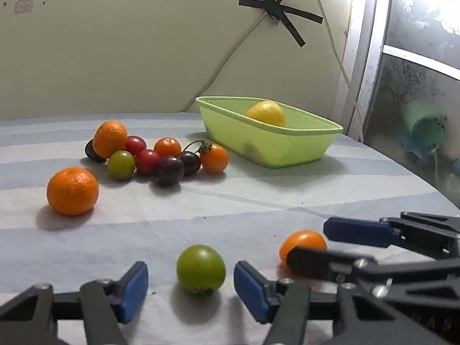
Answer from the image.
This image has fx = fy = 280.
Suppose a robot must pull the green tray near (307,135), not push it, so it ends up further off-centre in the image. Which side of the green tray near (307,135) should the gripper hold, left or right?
right

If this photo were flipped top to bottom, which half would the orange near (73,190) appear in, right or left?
left

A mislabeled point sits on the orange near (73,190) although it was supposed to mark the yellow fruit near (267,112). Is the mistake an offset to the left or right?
left

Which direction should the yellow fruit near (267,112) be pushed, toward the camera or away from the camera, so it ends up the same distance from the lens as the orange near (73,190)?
toward the camera

